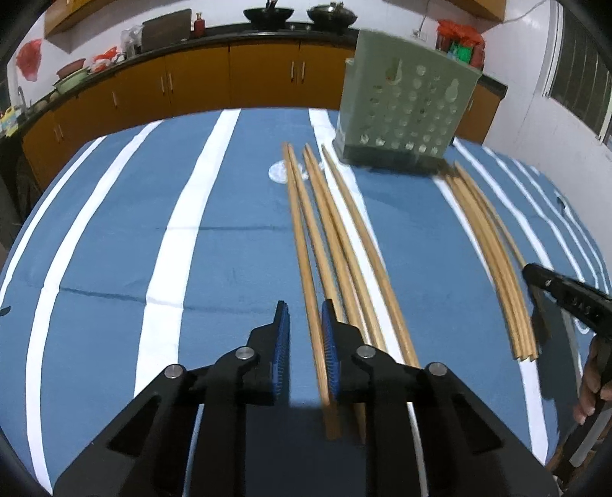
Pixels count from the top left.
Query: Which is farther away in this picture, the spot at pixel (x=328, y=56) or the green perforated holder at (x=406, y=103)? Answer in a sentence.
Result: Looking at the spot at pixel (x=328, y=56) and the green perforated holder at (x=406, y=103), the one further back is the spot at pixel (x=328, y=56).
Query: Estimate depth: the spot at pixel (x=436, y=168). Answer in a sentence.
Result: The spot at pixel (x=436, y=168) lies at roughly 24.5cm from the camera.
Query: How far off is the spot at pixel (x=144, y=110) from whoever took this picture? Answer in a sentence.
Result: The distance from the camera to the spot at pixel (x=144, y=110) is 102.5cm.
